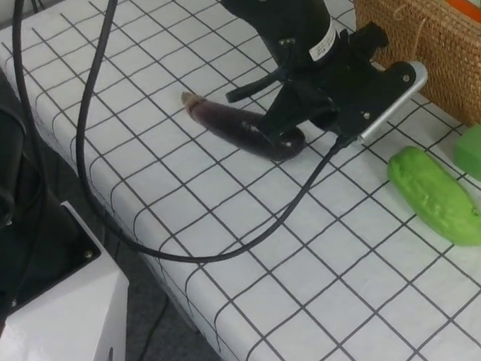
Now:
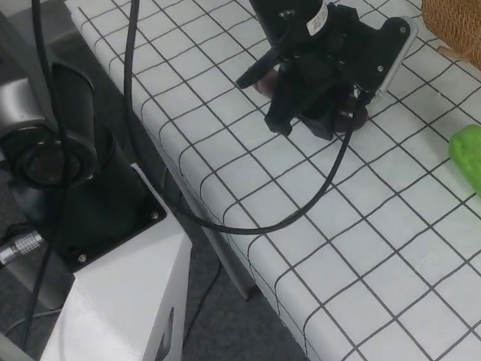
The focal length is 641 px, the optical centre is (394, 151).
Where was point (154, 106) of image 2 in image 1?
[84, 142]
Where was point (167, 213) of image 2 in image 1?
[101, 251]
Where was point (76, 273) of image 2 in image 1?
[7, 318]
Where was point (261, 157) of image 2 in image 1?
[196, 189]
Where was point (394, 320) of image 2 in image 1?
[338, 347]
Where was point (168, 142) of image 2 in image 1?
[99, 179]
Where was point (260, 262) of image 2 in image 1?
[198, 297]
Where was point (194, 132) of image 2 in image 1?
[125, 167]
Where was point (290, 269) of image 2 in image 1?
[229, 302]
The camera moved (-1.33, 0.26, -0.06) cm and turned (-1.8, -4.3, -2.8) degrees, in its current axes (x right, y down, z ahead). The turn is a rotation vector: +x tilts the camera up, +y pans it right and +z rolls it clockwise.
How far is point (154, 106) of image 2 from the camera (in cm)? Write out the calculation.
Match in image 1: (84, 142)
Lens distortion: small
With the camera's turn undone = (84, 142) rotated by (1.8, 4.3, 2.8) degrees = (142, 109)
Disparity in x = 142 - 154 = -12 px
Pixels from centre = 142 - 394 = -252 px
Depth = (focal length * move right - pixels from centre * move ahead) / disparity = (641 * (-1.33) - (-252) * (-0.06)) / (-12) = (-852.53 - 15.12) / (-12) = -867.65 / (-12) = 72.3 cm
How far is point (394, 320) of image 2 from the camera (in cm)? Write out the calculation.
Match in image 1: (338, 347)
Lens distortion: small
With the camera's turn undone = (338, 347) rotated by (1.8, 4.3, 2.8) degrees = (378, 323)
Disparity in x = 378 - 394 = -16 px
Pixels from centre = 378 - 394 = -16 px
Depth = (focal length * move right - pixels from centre * move ahead) / disparity = (641 * (-1.33) - (-16) * (-0.06)) / (-16) = (-852.53 - 0.96) / (-16) = -853.49 / (-16) = 53.3 cm
